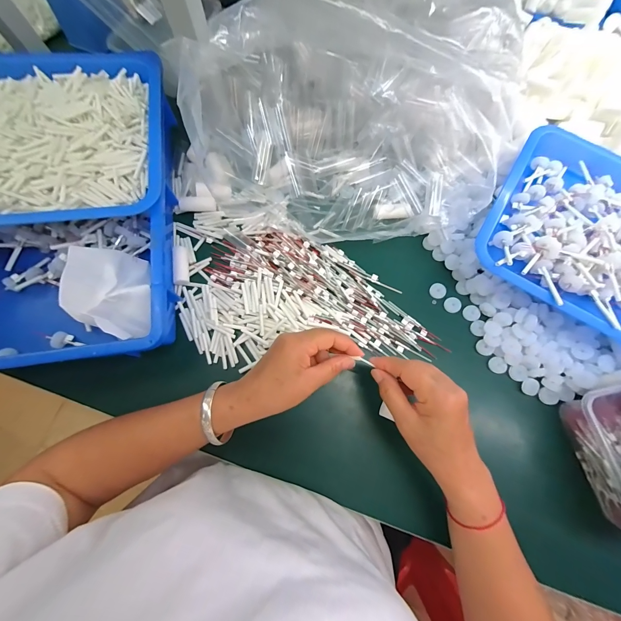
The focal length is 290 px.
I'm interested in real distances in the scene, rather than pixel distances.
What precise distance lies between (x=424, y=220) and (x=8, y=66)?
22.02 inches

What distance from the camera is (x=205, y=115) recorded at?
375mm

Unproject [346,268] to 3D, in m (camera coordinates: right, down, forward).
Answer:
(0.050, -0.060, 0.408)

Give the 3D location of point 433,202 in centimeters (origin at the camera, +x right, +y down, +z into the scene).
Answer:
(16.5, -14.5, 39.2)

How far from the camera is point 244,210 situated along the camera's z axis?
0.42 metres

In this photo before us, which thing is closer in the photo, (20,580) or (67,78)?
(20,580)

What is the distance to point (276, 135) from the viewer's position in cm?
40.4

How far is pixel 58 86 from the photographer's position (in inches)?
14.26

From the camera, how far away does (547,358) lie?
36.7 cm

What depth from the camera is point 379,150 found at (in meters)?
0.40

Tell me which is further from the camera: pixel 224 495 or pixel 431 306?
pixel 431 306

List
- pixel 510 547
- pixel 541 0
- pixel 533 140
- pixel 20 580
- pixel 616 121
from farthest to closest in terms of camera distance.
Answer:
pixel 541 0
pixel 616 121
pixel 533 140
pixel 510 547
pixel 20 580

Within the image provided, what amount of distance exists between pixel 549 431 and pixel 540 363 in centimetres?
8.4

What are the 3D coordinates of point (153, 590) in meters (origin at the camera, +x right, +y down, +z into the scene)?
(-0.097, 0.173, 0.185)

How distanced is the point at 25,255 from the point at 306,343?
0.38 metres

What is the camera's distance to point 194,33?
312mm

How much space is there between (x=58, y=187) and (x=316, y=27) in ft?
1.19

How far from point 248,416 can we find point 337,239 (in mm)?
258

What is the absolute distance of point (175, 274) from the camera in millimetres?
381

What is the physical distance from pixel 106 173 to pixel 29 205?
0.09 m

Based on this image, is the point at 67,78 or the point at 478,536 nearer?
the point at 478,536

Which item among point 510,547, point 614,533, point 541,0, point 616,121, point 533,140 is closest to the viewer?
point 510,547

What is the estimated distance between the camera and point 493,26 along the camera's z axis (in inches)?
14.60
